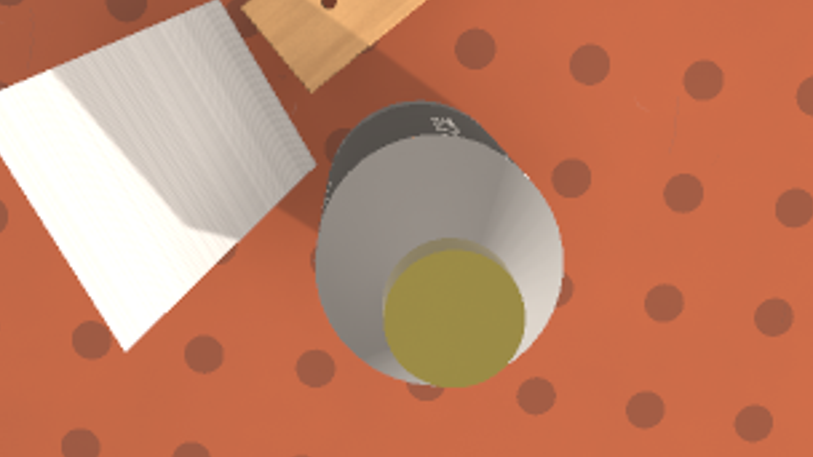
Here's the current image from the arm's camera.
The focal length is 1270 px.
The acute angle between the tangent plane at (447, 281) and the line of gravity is 90 deg.
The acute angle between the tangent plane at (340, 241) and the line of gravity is 28 deg.
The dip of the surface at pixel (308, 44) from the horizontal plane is 0 deg.
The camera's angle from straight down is 11 deg.
